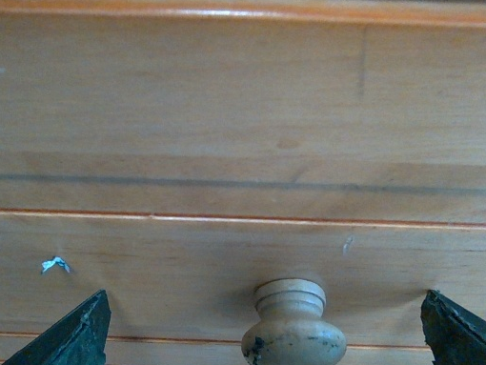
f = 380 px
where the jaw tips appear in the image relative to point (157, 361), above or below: above
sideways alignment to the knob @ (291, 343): 6 millimetres to the right
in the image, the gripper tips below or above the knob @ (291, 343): above
